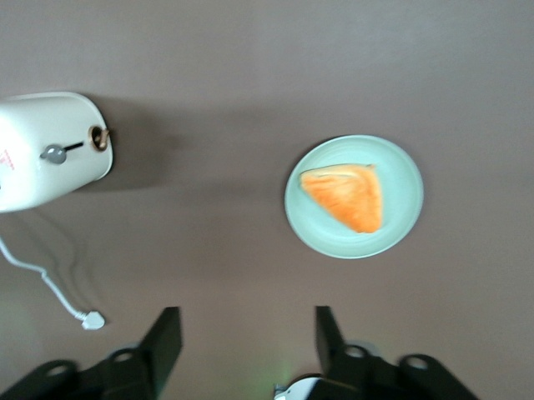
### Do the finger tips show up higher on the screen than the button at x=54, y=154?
No

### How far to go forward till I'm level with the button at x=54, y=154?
22.3 cm

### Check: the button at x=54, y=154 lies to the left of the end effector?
Yes

